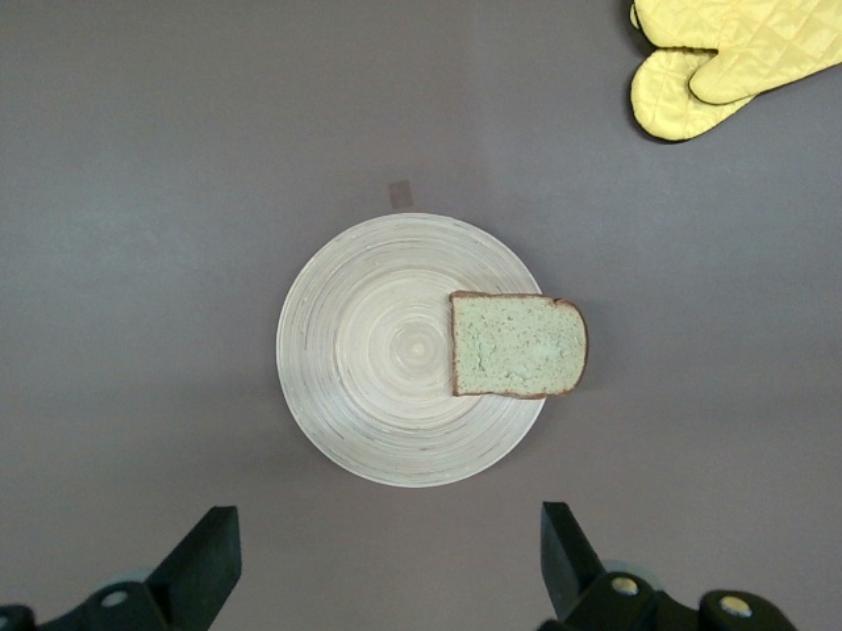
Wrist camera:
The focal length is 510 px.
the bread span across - 0.140 m.
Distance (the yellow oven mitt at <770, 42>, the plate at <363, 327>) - 0.524 m.
